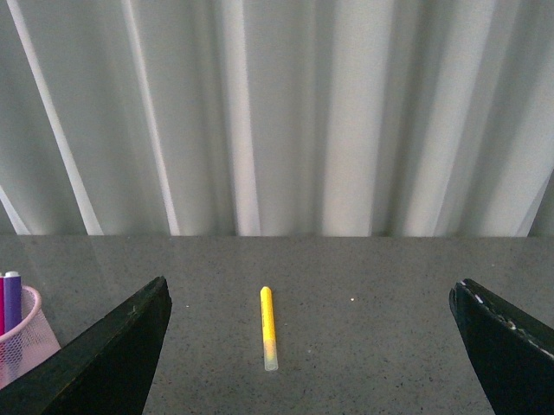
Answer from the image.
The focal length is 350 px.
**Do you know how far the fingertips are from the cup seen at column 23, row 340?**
38.2 cm.

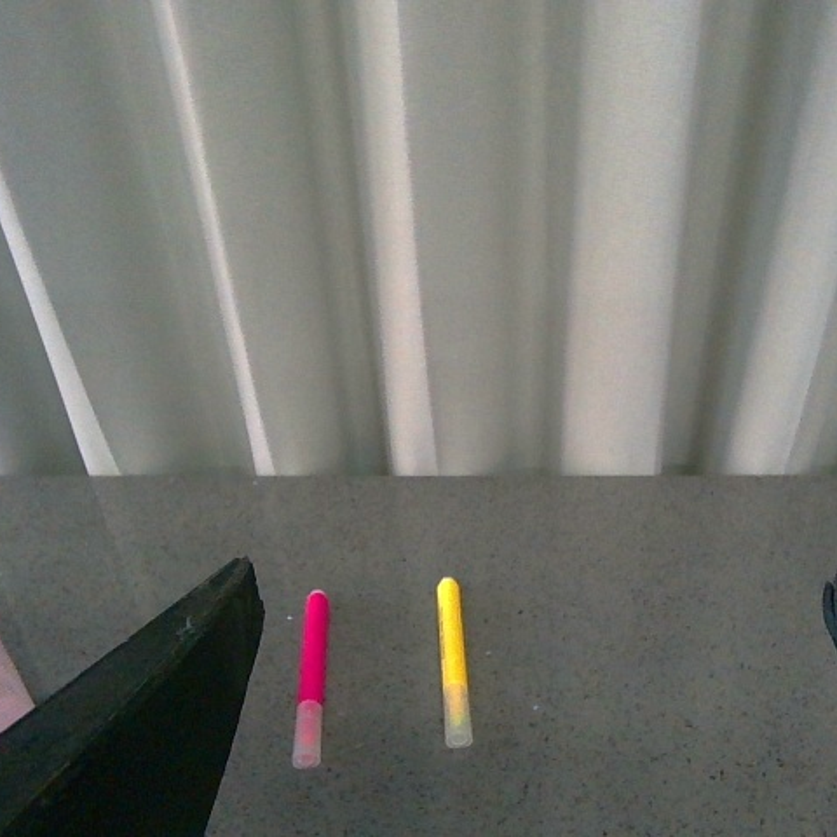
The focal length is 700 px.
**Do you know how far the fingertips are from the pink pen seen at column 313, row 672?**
37.5 cm.

